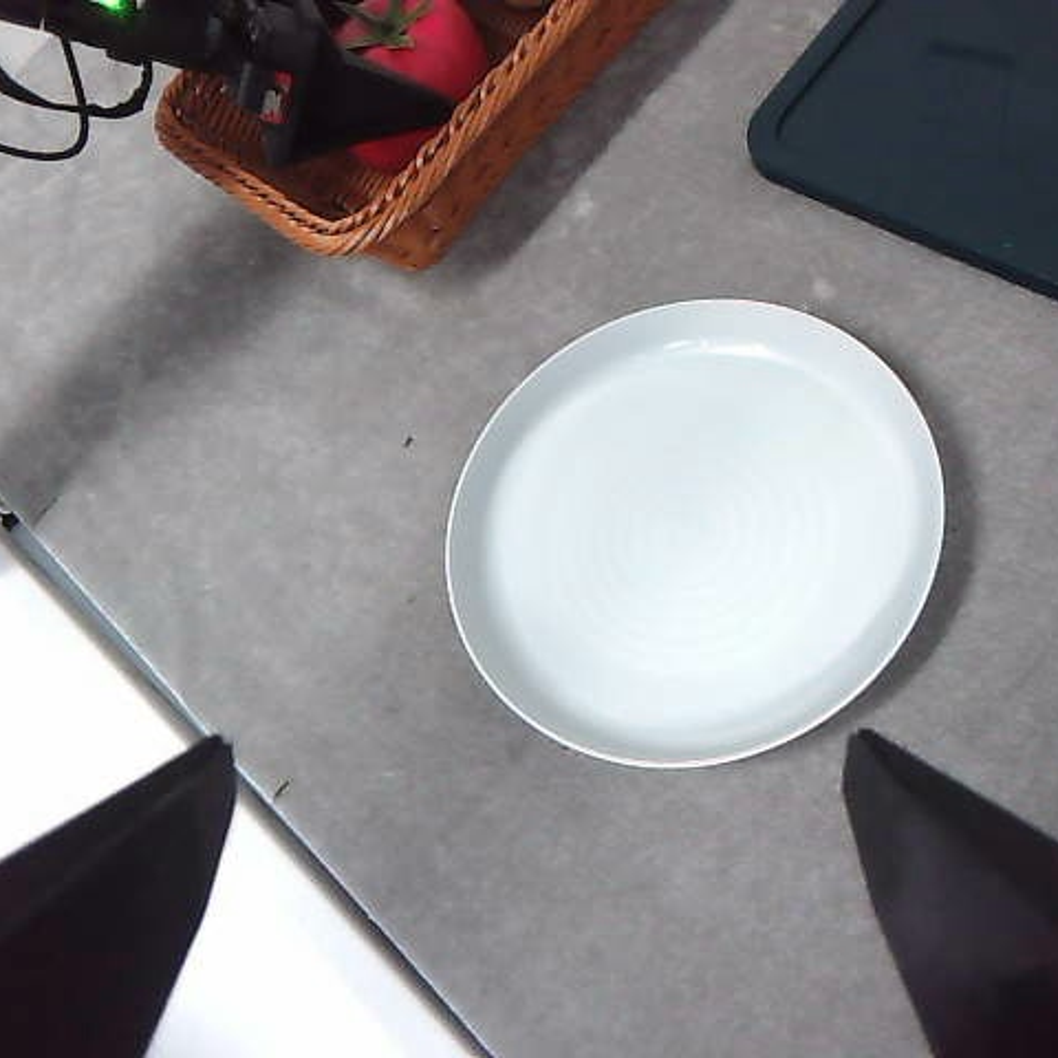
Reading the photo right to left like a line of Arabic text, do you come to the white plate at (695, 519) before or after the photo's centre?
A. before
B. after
A

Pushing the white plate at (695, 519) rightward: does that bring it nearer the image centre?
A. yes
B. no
B

